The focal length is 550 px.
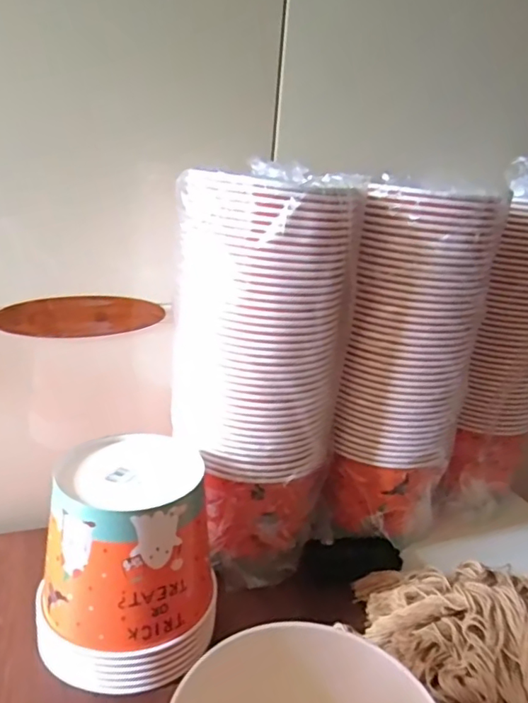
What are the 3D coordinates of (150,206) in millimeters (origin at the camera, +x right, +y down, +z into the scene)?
(-147, -189, 707)

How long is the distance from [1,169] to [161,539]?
0.465m

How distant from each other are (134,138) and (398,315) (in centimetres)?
39.4

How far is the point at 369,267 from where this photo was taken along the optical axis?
0.563m

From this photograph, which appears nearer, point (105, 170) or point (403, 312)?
point (403, 312)

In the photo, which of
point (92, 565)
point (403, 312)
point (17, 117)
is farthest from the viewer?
point (17, 117)

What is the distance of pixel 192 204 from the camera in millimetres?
514

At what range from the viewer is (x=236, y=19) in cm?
62.1

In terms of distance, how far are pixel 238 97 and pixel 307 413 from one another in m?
0.394

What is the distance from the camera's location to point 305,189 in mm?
468

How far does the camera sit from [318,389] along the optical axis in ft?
1.852

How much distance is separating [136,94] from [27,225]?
0.206 m

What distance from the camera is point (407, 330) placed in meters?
0.567

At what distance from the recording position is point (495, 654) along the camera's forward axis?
49.2 cm

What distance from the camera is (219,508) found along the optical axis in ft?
1.951

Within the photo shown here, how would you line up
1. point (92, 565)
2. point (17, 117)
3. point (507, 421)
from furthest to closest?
point (507, 421) > point (17, 117) > point (92, 565)

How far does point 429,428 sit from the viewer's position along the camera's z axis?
2.017ft

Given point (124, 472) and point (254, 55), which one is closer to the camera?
point (124, 472)

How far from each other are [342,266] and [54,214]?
376 millimetres

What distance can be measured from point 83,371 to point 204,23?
44.6 cm

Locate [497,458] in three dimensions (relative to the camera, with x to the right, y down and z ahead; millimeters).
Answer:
(316, 145, 740)

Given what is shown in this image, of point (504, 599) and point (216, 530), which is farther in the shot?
point (216, 530)

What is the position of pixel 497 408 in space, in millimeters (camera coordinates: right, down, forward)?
(308, 75, 720)
